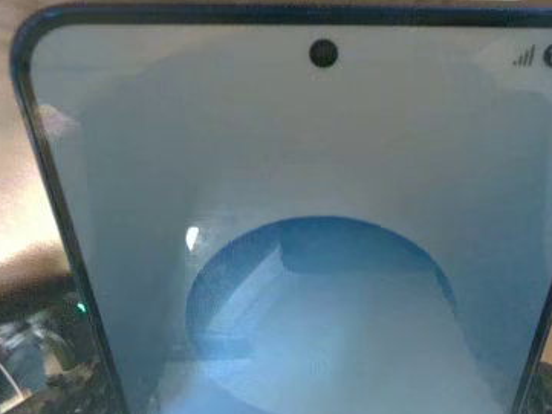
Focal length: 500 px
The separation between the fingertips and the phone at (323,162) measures 49 millimeters.
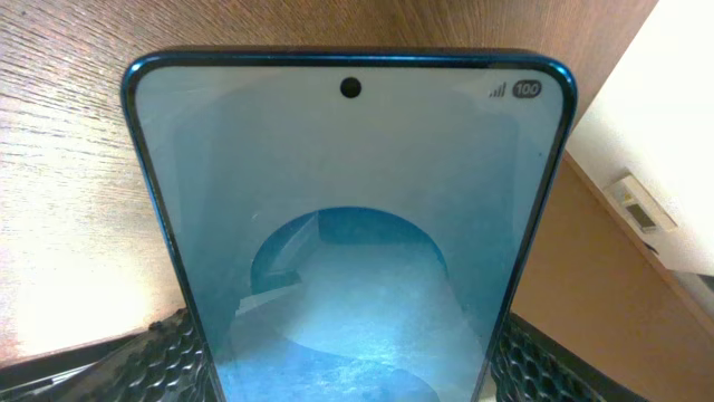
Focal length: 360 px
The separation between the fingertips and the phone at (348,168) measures 49 millimeters.
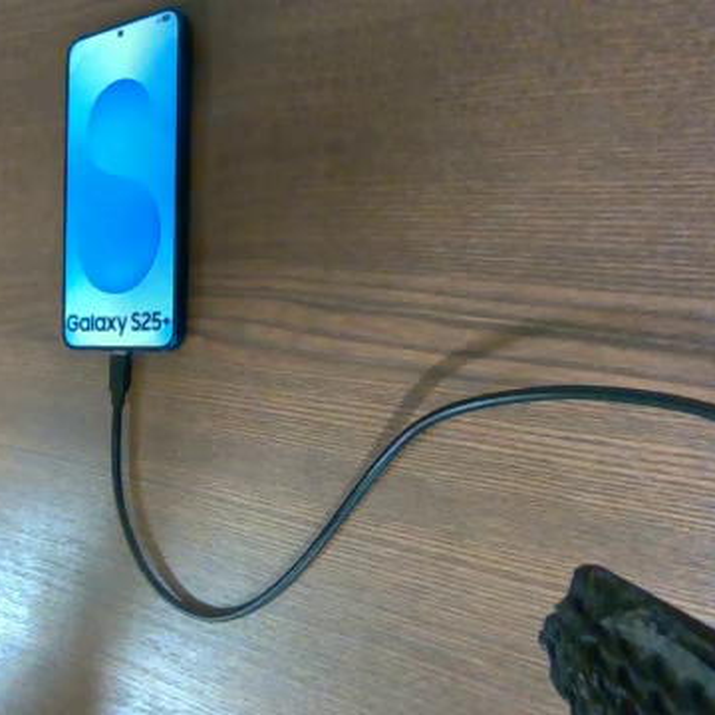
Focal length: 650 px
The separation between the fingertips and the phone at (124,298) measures 235 millimeters.
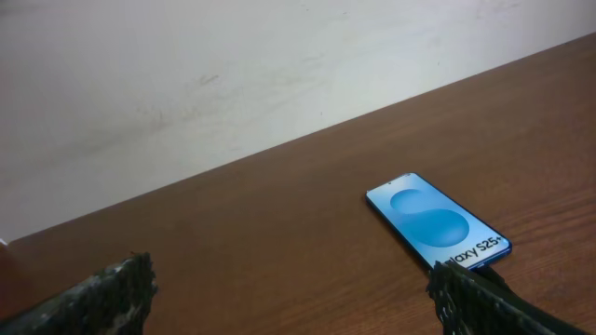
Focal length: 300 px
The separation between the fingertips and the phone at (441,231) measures 259 millimeters.
